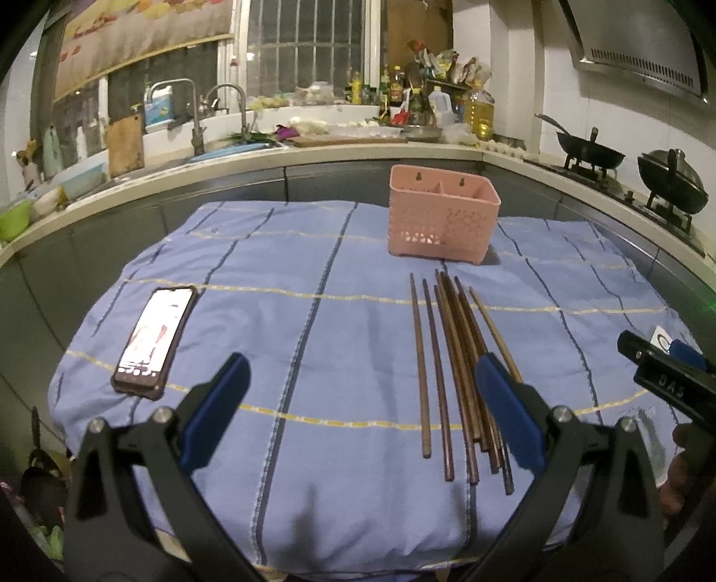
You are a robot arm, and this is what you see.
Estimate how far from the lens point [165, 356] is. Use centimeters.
22.9 cm
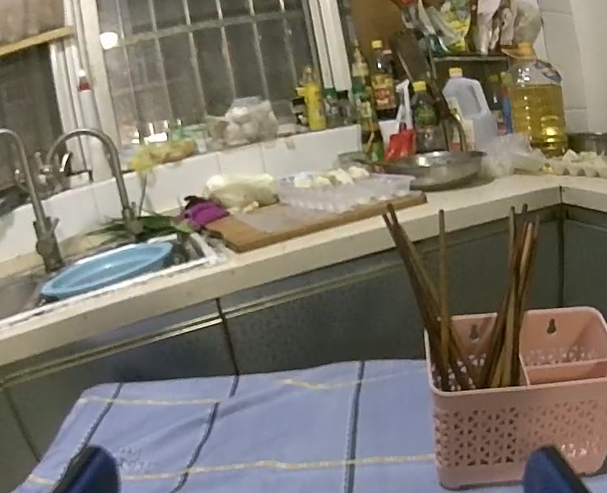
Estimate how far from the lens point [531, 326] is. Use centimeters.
40.2 cm
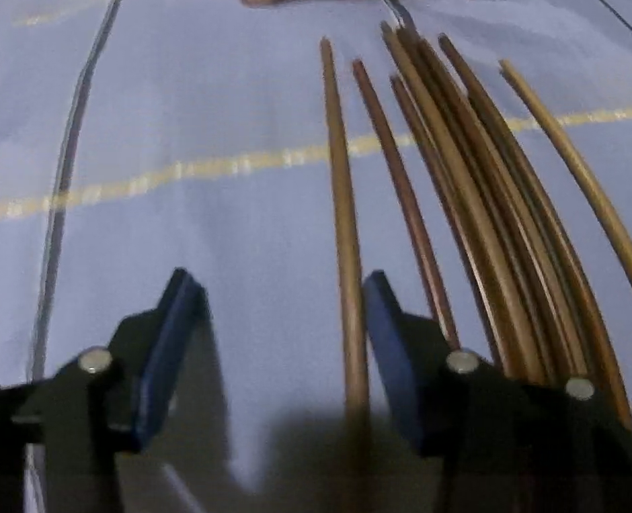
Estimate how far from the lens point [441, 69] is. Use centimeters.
15.9 cm
